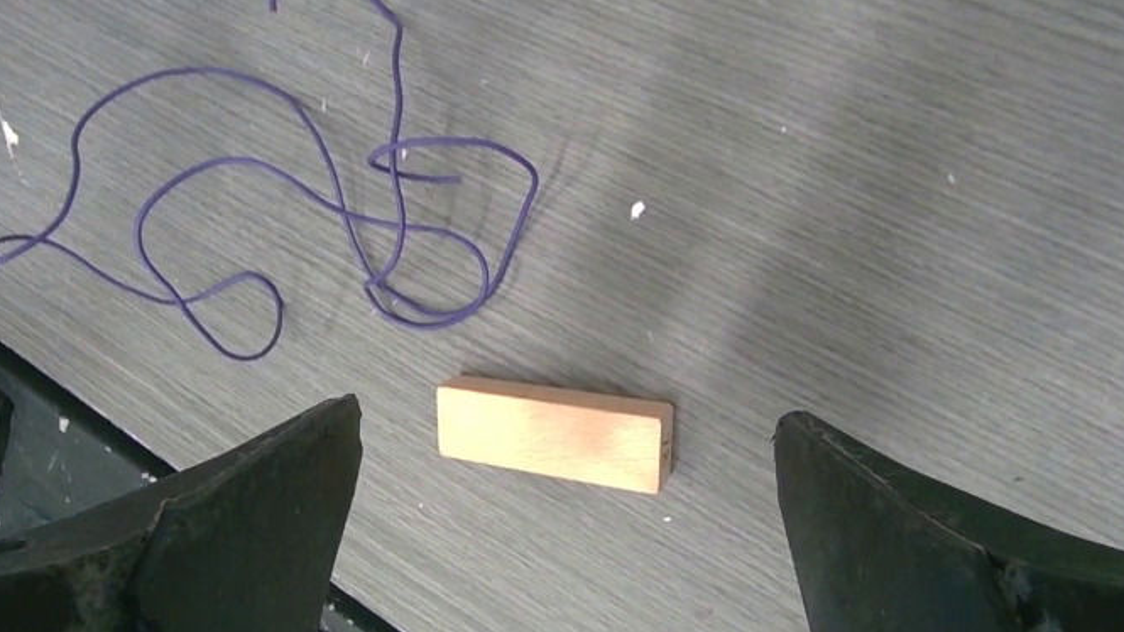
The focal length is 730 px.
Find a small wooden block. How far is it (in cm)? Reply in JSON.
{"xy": [534, 430], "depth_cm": 22.6}
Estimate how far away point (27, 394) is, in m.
0.341
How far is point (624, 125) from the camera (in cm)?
20.8
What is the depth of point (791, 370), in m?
0.207
